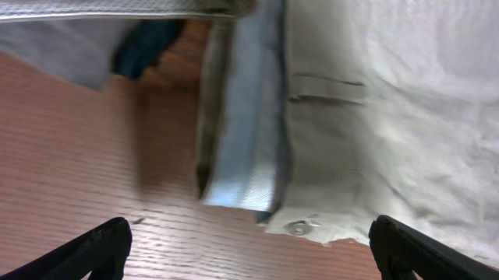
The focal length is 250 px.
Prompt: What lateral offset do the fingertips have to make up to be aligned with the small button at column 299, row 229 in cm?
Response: 2.9 right

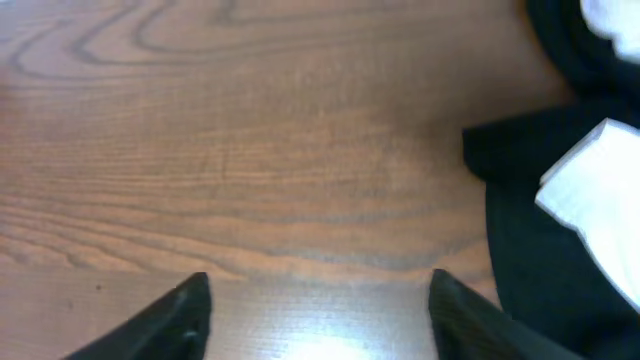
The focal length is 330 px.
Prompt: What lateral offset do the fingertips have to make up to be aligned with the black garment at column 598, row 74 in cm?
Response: 16.6 right

